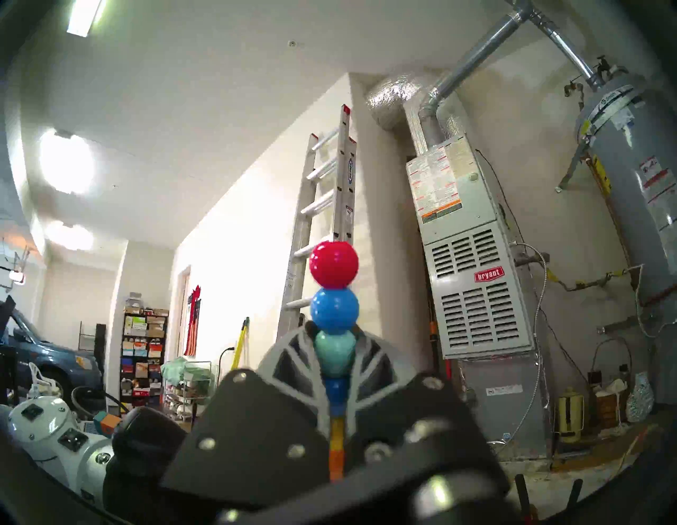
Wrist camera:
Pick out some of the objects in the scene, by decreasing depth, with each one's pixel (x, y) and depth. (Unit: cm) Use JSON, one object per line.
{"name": "black storage shelf", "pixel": [153, 400], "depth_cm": 369.3}
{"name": "silver duct pipe", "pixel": [385, 101], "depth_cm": 191.9}
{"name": "silver duct pipe", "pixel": [426, 113], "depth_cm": 141.9}
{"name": "aluminum ladder", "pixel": [341, 197], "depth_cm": 139.4}
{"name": "gray bryant furnace", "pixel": [485, 306], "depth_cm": 95.7}

